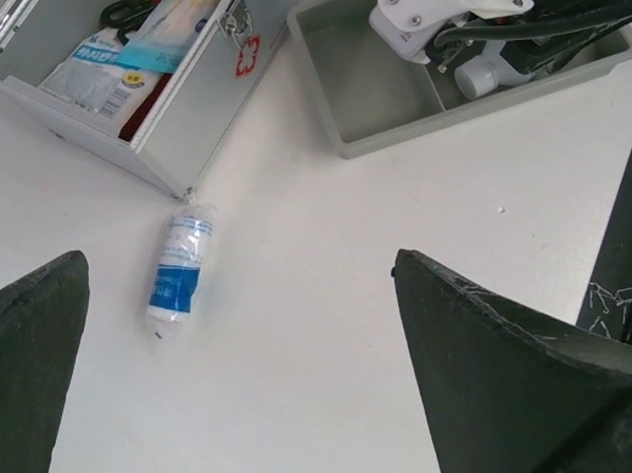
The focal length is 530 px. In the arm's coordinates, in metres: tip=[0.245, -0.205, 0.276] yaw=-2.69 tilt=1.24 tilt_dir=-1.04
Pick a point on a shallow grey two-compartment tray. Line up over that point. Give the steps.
Shallow grey two-compartment tray: pixel (386, 100)
Where the gripper would land: (325, 342)
Gap right in the image ≈ 0.062 m
Gap up in the image ≈ 0.195 m
Image right, in the arm's axes = (cos(yaw), sin(yaw)) = (cos(-2.69), sin(-2.69)) = (-0.900, -0.436)
Image up, in the arm's axes = (-sin(yaw), cos(yaw)) = (0.436, -0.900)
Move = gap right · image right + gap up · image up = 0.062 · (-0.900, -0.436) + 0.195 · (0.436, -0.900) = (0.029, -0.203) m
Target = tip + move = (0.245, -0.205) + (0.029, -0.203) = (0.274, -0.408) m
Length of the move = √(0.029² + (-0.203)²) = 0.205 m
Already lined up (within 0.02 m)? 0.205 ≥ 0.02, so no
